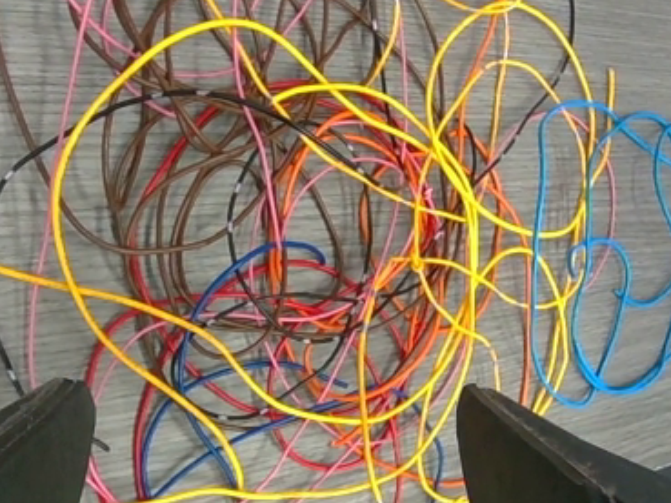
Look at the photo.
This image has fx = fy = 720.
please estimate depth for the surface at (204, 184)
Answer in inches. Answer in JSON.
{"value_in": 9.3}
Distance of the surface at (599, 404) relative to the surface at (593, 184)? Answer in inches. Answer in JSON.
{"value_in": 4.1}
Give me the depth of the surface at (593, 184). Answer in inches. Answer in JSON.
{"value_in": 13.5}
At what distance from the camera does the surface at (135, 4) appear? Answer in inches. Answer in JSON.
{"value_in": 8.8}
How far does the surface at (622, 195) lie from the point of view of this shot? Answer in inches. Answer in JSON.
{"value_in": 14.0}
please estimate depth for the surface at (364, 166)
Answer in inches. Answer in JSON.
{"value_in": 10.5}
Answer this for the image: the surface at (599, 404) closer to the camera than the surface at (344, 385)? Answer in JSON.
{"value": false}
In three-dimensional space, how far apart are the surface at (622, 195) and the surface at (344, 385)? Answer in inches. Answer in JSON.
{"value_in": 7.3}
